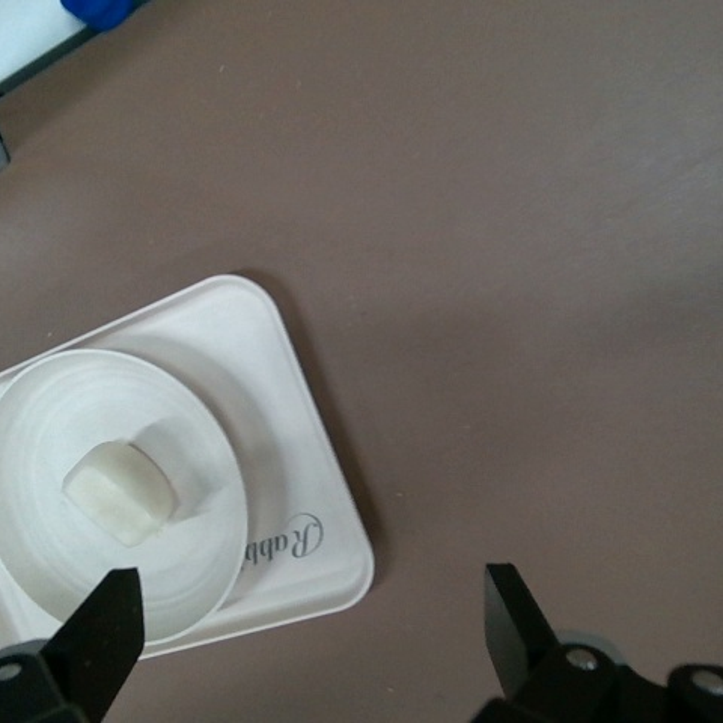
> Could you estimate how far the tray located at (305, 451) is from the camera? If it isn't there, say "n/a".
Maybe 361 mm.
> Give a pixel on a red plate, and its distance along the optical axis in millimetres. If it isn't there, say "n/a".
n/a
> how much do we shift the wrist sideways to center the fingers on the bun located at (121, 491)
If it isn't there, say "n/a".
126 mm to the left or so.
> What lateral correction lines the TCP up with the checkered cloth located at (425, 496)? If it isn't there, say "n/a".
n/a
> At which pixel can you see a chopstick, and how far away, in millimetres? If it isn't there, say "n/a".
n/a
> Find a plate. Give the pixel, then the depth in millimetres. If it isn't there, say "n/a".
(24, 430), 393 mm
